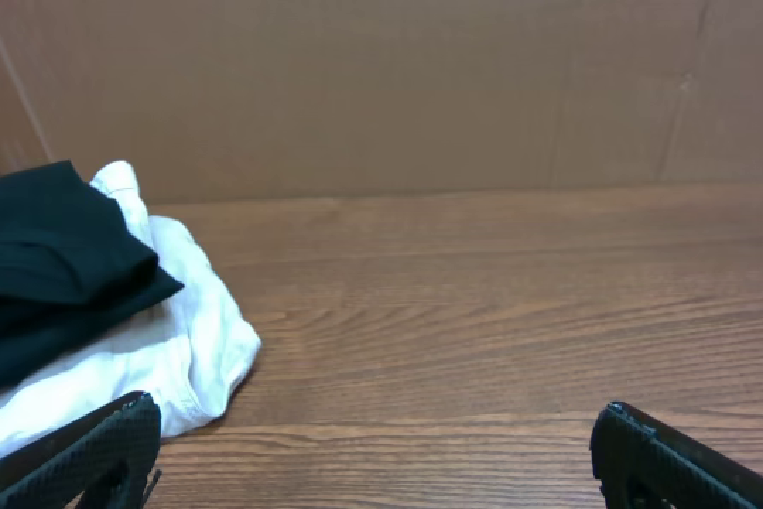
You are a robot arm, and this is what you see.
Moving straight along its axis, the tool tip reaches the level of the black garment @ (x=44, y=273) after 15.0 cm.
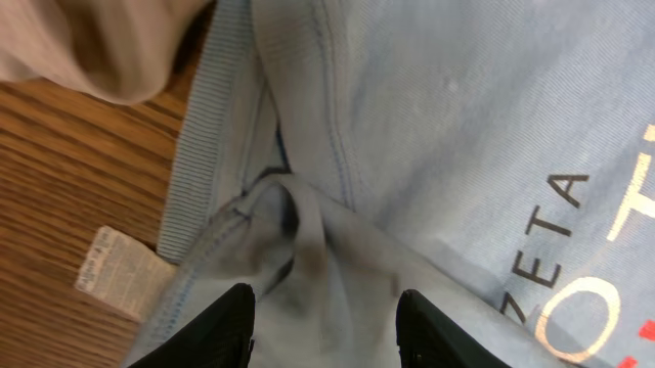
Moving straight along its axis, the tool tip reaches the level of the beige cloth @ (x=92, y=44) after 2.0 cm.
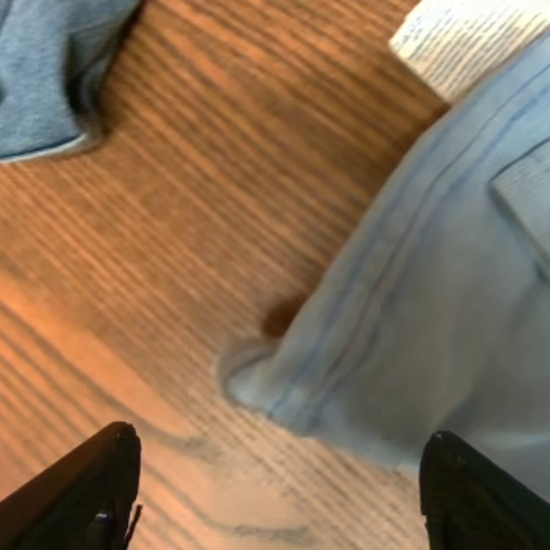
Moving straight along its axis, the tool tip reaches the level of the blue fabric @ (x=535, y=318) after 2.3 cm.
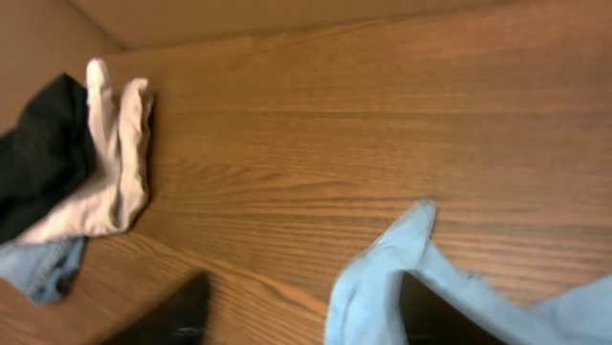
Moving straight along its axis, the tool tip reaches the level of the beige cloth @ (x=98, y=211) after 30.0 cm.
